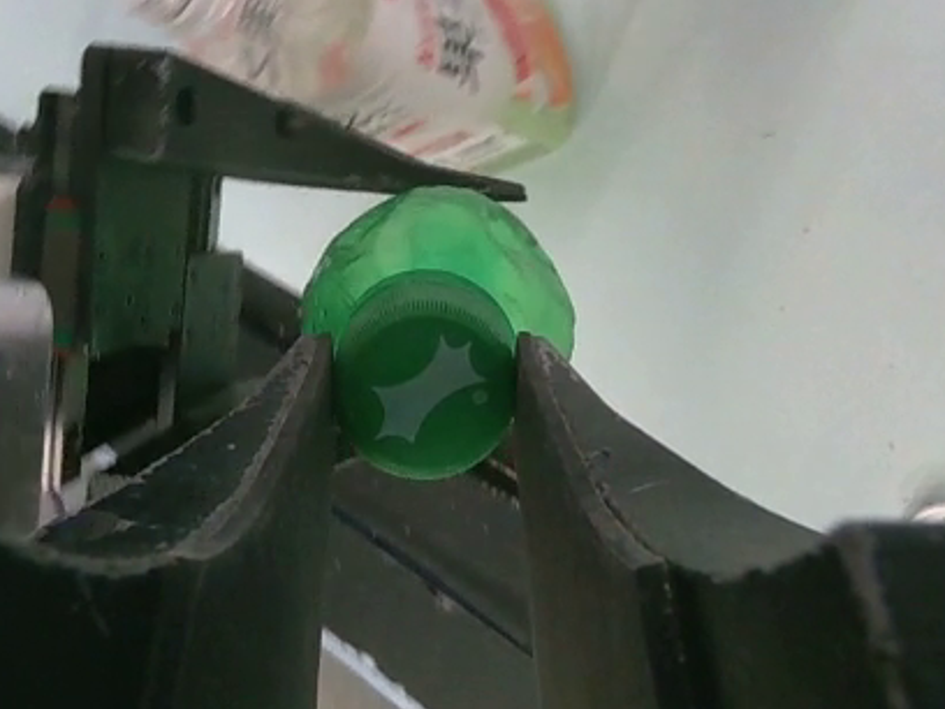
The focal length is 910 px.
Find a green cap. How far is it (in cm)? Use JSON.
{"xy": [427, 353], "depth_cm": 14.4}
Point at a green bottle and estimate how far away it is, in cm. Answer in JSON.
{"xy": [427, 290], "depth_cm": 14.6}
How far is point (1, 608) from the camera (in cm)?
4.2
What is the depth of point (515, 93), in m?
0.346
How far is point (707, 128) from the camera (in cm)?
38.7
